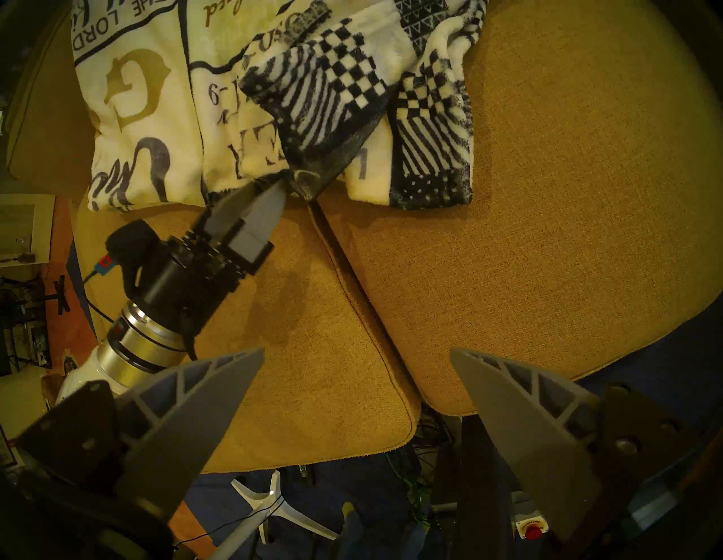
depth check: the point at (136, 104) vs the point at (101, 354), which is farther
a) the point at (136, 104) b) the point at (101, 354)
Answer: a
Say which is more distant from the camera: the point at (200, 462) or the point at (519, 350).
a) the point at (200, 462) b) the point at (519, 350)
Answer: b
which one is more distant the point at (605, 142) or the point at (209, 492)
a) the point at (209, 492) b) the point at (605, 142)
Answer: a
Looking at this photo, what's the depth of the point at (347, 168)?
a) 184 centimetres b) 93 centimetres c) 24 centimetres d) 47 centimetres
Answer: c
How far apart, point to point, are the point at (605, 142) and the point at (136, 104)?
a) 56 centimetres b) 98 centimetres
Answer: a
How much distance lies between the point at (200, 462) and the point at (519, 350), point to point?
a) 14 centimetres b) 28 centimetres
Answer: b
